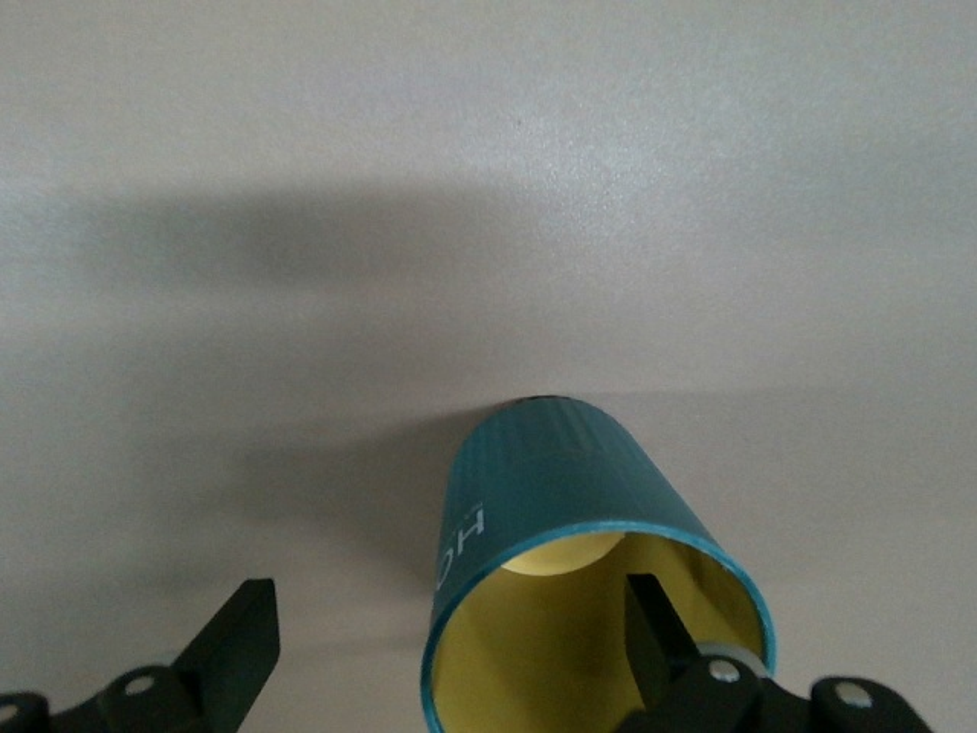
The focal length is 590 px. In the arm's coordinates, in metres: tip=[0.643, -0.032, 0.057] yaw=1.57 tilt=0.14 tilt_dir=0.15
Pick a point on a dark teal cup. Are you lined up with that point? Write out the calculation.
Dark teal cup: pixel (568, 506)
Spot straight below the gripper: (453, 584)
Gap right in the picture ≈ 0.028 m
Gap up in the picture ≈ 0.033 m
Picture right, in the arm's axes = (cos(yaw), sin(yaw)) = (cos(1.57), sin(1.57)) = (0.001, 1.000)
Picture up, in the arm's axes = (-sin(yaw), cos(yaw)) = (-1.000, 0.001)
Move = gap right × picture right + gap up × picture up = 0.028 × (0.001, 1.000) + 0.033 × (-1.000, 0.001) = (-0.033, 0.028) m
Target = tip + move = (0.643, -0.032) + (-0.033, 0.028) = (0.610, -0.004) m
Length of the move = √((-0.033)² + 0.028²) = 0.043 m
Lined up (within 0.02 m)? 0.043 ≥ 0.02, so no
